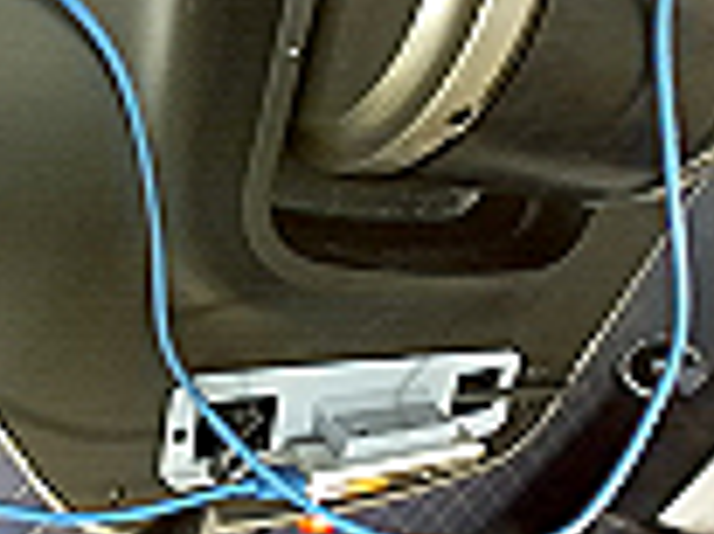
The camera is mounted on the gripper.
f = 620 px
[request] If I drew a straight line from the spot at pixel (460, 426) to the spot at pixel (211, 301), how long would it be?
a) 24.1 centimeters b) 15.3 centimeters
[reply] b
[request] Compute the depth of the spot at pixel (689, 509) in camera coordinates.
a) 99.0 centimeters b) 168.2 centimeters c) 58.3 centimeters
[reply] a
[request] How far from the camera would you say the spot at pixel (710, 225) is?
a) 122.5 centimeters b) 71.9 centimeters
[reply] a
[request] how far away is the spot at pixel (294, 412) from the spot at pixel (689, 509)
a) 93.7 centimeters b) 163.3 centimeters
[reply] a
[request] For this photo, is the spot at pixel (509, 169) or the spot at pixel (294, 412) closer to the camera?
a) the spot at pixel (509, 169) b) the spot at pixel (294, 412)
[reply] a
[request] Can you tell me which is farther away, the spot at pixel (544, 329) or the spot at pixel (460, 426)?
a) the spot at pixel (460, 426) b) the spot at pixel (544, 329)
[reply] b
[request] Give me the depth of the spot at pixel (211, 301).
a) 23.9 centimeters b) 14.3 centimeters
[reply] a
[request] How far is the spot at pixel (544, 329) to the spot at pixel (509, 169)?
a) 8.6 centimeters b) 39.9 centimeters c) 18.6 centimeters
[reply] c
